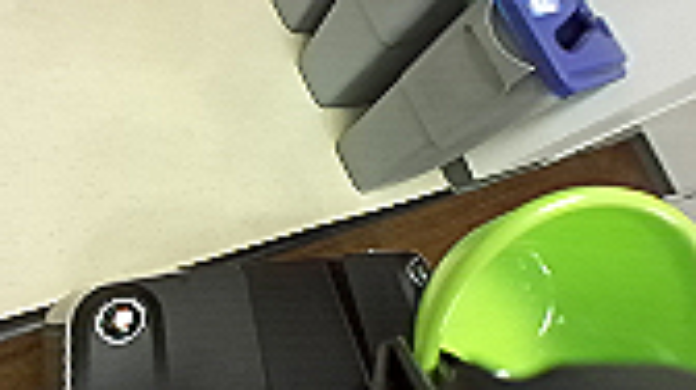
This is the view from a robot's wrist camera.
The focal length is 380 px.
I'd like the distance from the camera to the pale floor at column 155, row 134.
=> Around 892 mm.
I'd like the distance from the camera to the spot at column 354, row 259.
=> Around 744 mm.
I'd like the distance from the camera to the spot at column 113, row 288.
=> Around 482 mm.
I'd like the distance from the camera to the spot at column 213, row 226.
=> Around 925 mm.
